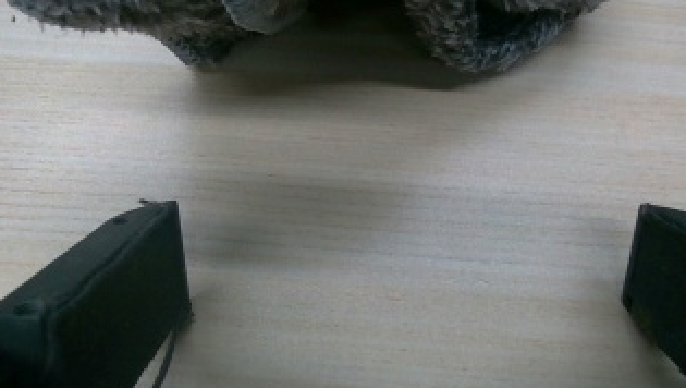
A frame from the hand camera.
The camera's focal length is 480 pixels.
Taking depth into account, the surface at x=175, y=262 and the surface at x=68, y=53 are 0.09 m apart.
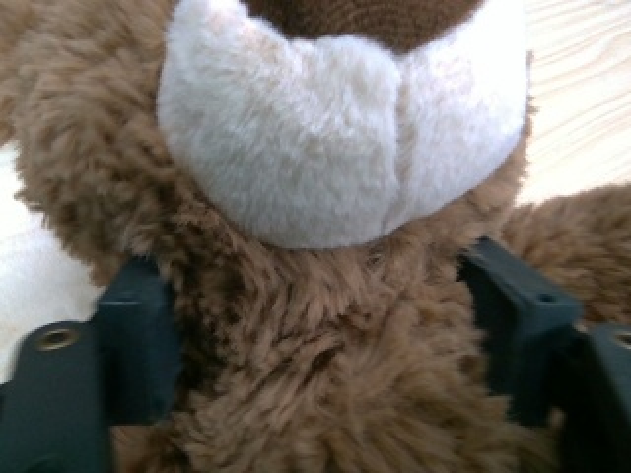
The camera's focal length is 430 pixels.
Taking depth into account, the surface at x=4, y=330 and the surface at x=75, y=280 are 0.03 m apart.
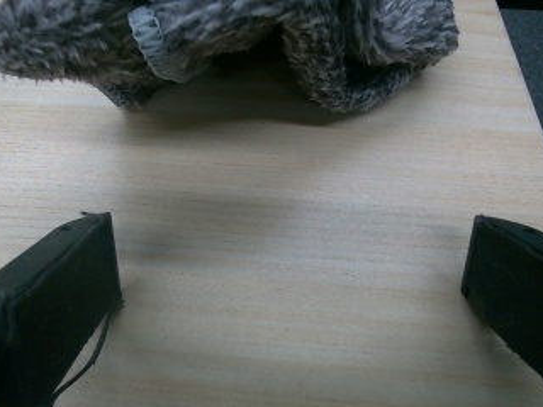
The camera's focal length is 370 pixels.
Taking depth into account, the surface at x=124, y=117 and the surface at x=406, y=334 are 0.11 m apart.
